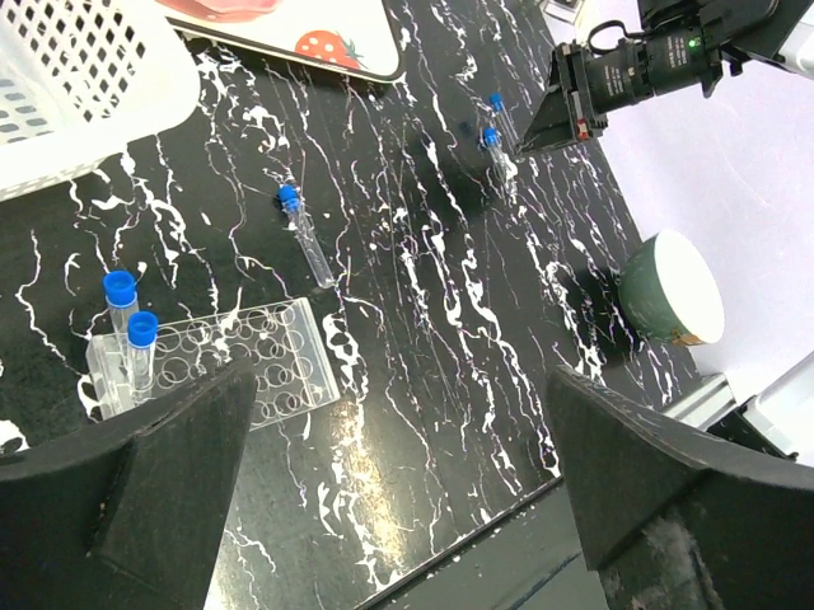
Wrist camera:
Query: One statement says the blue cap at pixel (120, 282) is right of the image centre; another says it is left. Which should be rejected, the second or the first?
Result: the first
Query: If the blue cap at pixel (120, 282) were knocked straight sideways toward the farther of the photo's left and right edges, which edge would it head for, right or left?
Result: right
